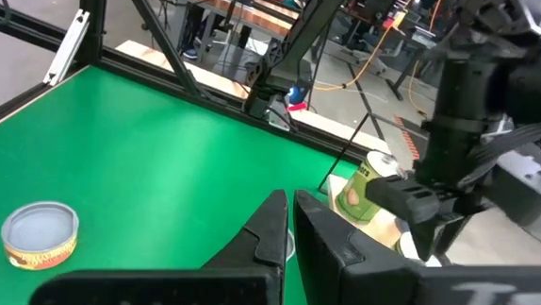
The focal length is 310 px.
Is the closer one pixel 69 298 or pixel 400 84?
pixel 69 298

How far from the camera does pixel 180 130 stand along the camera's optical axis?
0.573 metres

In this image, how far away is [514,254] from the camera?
7.580 feet

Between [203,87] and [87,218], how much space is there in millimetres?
407

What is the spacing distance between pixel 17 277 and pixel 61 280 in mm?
362

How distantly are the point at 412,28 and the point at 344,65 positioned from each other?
1023 mm

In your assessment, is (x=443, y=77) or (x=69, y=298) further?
(x=443, y=77)

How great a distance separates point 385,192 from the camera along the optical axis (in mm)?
273

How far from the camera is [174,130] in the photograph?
0.566m

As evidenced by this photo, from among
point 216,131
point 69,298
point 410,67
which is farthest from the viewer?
point 410,67

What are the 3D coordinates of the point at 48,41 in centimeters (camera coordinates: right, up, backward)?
(-44.7, 22.4, -60.8)

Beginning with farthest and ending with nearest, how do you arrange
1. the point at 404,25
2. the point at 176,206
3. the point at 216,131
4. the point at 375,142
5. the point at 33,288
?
the point at 404,25 → the point at 375,142 → the point at 216,131 → the point at 176,206 → the point at 33,288

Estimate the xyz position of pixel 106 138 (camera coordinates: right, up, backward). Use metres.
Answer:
(-0.262, 0.022, -0.484)

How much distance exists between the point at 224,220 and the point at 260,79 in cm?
31.9

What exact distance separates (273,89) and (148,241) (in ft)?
1.314

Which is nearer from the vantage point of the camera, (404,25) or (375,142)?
(375,142)

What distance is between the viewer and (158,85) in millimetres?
643

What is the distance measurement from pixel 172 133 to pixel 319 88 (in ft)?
9.938

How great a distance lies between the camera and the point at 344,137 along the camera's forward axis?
2.606 feet

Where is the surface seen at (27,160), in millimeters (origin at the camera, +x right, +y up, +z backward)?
(-320, -11, -398)

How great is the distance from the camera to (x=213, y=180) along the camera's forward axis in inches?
19.82

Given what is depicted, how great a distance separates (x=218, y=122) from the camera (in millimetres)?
645

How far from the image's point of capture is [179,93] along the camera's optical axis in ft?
2.133
